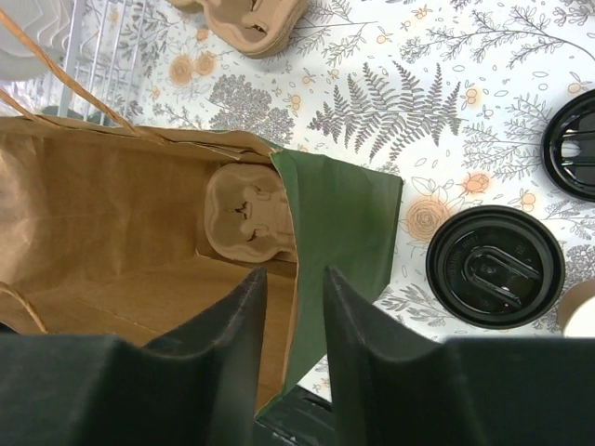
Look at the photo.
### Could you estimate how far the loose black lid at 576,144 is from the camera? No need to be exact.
298 mm

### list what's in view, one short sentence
A paper bag, moulded pulp carriers, round black lids, a wire rack and a patterned tablecloth, with gripper fingers at the bottom.

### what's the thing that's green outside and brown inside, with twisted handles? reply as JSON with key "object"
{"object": "paper bag"}

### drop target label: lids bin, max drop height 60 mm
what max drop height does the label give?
60 mm

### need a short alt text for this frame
Wrist view of gripper fingers at the edge of an open paper bag on a floral-patterned tablecloth.

